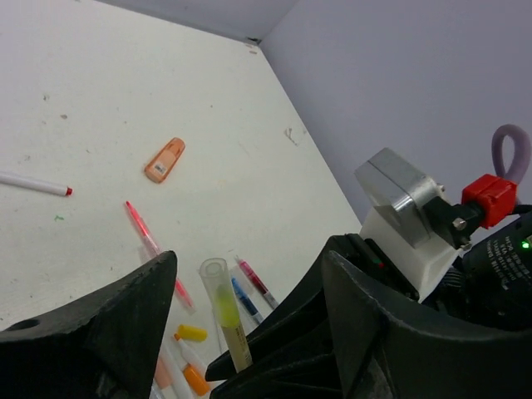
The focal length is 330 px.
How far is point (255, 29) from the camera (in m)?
0.80
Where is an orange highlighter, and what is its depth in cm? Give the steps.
Pixel: (161, 165)
Endpoints: (158, 153), (173, 165)
Size in the image = √((173 − 158)² + (165 − 153)²) = 19 px
Real size ≈ 2.5 cm
Depth = focal length × real size ÷ size in the image = 330 × 2.5 ÷ 19 = 43.4 cm
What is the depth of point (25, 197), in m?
0.30
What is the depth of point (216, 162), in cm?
50.3
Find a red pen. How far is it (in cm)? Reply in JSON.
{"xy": [146, 236], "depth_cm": 36.0}
